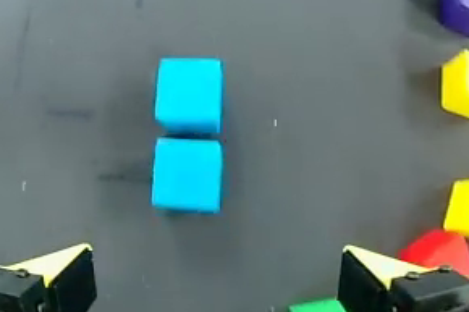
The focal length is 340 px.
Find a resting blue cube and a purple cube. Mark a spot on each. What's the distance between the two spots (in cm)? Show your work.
Resting blue cube: pixel (188, 104), depth ≈ 16.0 cm
Purple cube: pixel (464, 2), depth ≈ 16.7 cm
Offset across the image ≈ 18.9 cm
Depth offset = 16.7 - 16.0 = 0.7 cm
Distance = sqrt(offset across the image^2 + depth offset^2) = sqrt(18.9^2 + 0.7^2) = 18.9 cm
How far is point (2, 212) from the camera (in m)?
0.18
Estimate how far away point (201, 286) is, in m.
0.17
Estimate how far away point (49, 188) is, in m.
0.18
